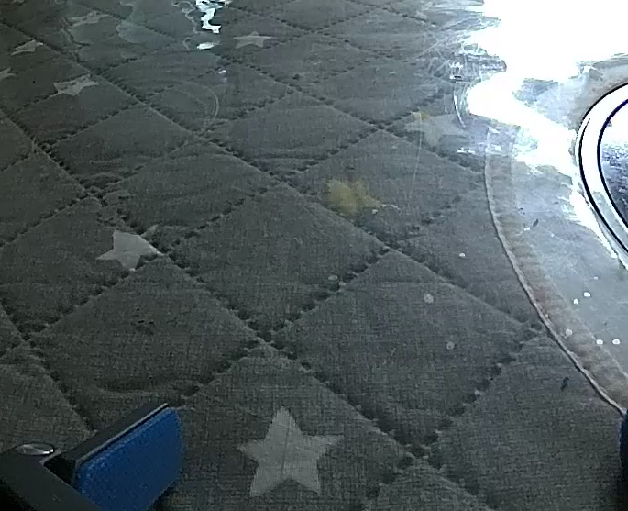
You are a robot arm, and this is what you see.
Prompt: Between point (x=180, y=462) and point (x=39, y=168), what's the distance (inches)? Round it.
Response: 7 inches

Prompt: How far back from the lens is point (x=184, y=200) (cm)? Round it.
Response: 25 centimetres

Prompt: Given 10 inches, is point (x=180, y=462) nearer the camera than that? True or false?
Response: true

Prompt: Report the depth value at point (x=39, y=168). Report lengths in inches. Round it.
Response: 11 inches

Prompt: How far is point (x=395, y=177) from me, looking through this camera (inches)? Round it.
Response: 10 inches

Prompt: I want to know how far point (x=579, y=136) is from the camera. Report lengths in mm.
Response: 269 millimetres

